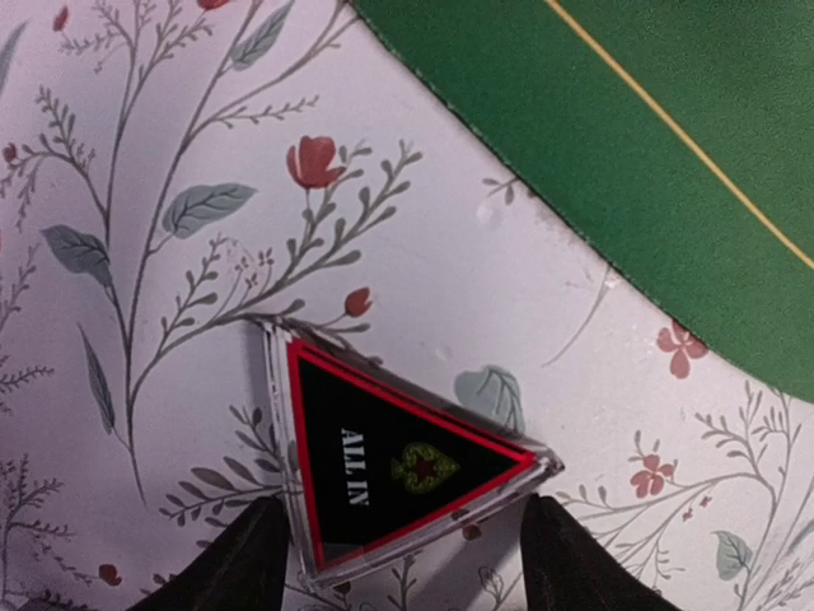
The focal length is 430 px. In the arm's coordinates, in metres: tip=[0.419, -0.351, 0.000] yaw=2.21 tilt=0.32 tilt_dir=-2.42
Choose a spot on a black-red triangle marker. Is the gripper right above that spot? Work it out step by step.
Black-red triangle marker: at (394, 467)
Where the gripper would land: (404, 519)
Error right in the picture ≈ -0.002 m
Error up in the picture ≈ 0.016 m
Picture right, in the arm's axes = (cos(yaw), sin(yaw)) = (cos(2.21), sin(2.21)) = (-0.597, 0.803)
Picture up, in the arm's axes = (-sin(yaw), cos(yaw)) = (-0.803, -0.597)
Move = error right × picture right + error up × picture up = -0.002 × (-0.597, 0.803) + 0.016 × (-0.803, -0.597) = (-0.012, -0.011) m
New position = tip + move = (0.419, -0.351) + (-0.012, -0.011) = (0.407, -0.362) m
Distance to move = √((-0.012)² + (-0.011)²) = 0.016 m
Lined up (within 0.02 m)? 0.016 < 0.02, so yes
